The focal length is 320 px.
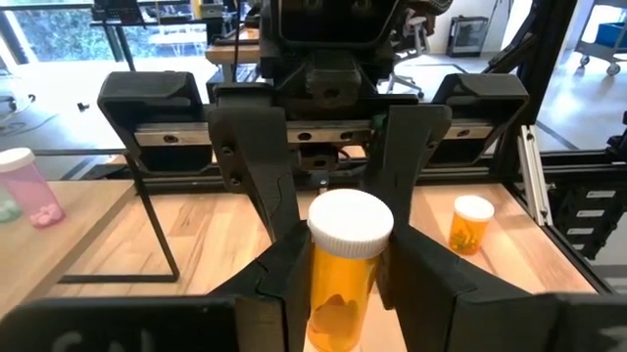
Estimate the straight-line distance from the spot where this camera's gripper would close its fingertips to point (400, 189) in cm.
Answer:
3.3

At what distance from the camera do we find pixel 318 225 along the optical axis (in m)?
0.093

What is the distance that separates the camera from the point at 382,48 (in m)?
0.143

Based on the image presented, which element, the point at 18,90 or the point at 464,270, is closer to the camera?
the point at 464,270

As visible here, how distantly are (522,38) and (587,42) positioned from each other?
449.2cm

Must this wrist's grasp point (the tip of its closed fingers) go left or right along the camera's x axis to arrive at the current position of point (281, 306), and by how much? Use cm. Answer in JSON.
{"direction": "left", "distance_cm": 1.7}

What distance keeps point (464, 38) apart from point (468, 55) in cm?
23.5

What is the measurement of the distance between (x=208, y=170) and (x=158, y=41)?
4201 mm

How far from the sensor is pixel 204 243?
0.446m

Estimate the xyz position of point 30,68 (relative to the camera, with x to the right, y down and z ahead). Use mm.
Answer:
(-3751, -1452, 4122)

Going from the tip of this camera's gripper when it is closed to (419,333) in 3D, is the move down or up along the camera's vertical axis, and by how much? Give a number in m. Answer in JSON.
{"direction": "down", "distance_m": 0.017}

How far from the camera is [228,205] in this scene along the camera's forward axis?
1.696 ft

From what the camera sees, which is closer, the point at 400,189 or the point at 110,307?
the point at 110,307

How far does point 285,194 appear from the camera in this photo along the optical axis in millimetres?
121

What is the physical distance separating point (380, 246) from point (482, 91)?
3.58 inches

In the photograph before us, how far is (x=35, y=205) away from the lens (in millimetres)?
253

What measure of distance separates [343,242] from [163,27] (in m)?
4.611

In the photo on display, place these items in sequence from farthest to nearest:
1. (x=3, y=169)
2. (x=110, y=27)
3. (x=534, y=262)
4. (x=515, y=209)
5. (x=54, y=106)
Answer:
(x=110, y=27) > (x=54, y=106) > (x=515, y=209) > (x=534, y=262) > (x=3, y=169)

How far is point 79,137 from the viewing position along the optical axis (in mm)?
2708

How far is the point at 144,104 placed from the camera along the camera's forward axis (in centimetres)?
13.6

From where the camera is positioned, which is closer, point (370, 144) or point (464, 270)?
point (464, 270)

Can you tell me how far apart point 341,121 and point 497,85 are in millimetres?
71

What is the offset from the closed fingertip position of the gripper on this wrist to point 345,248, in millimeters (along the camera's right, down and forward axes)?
(-2, 1, -20)

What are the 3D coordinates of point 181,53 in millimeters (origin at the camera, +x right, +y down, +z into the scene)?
(-1751, -1638, 4088)

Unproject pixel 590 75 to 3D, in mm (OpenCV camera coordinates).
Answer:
(3221, -1222, 3697)

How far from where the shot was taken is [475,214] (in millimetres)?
380

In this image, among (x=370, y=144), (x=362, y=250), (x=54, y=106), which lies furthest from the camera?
(x=54, y=106)
